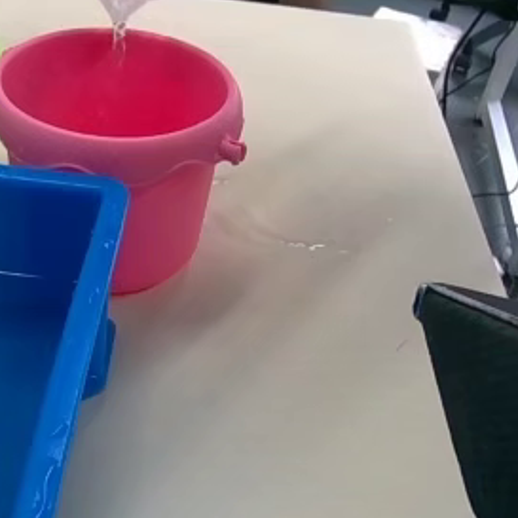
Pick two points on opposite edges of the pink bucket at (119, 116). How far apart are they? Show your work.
Physical span ≈ 11.8 cm
Opposite edges: (53, 32), (202, 221)
Span in pixels = √((202 - 53)² + (221 - 32)²) = 241 px
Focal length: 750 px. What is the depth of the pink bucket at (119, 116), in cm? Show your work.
Distance = focal length × physical span / span in pixels = 750 × 11.8 / 241 = 36.7 cm
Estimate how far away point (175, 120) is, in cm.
37.8
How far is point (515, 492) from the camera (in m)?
0.076
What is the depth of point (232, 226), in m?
0.411
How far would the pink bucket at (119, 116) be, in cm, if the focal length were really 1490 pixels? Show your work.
Distance = focal length × physical span / span in pixels = 1490 × 11.8 / 241 = 73.0 cm
